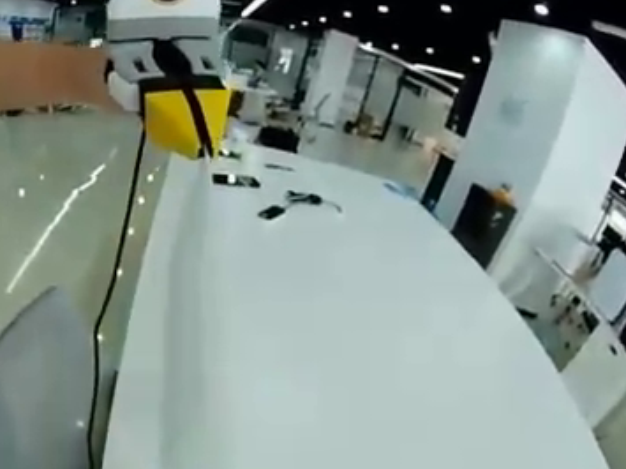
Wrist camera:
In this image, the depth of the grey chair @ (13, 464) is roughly 20.2 cm.
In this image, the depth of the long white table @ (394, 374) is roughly 65.4 cm.
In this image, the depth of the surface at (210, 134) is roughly 17.7 cm.
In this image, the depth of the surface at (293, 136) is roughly 525.9 cm.
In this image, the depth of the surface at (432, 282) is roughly 107.6 cm.
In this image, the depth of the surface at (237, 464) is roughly 39.0 cm.
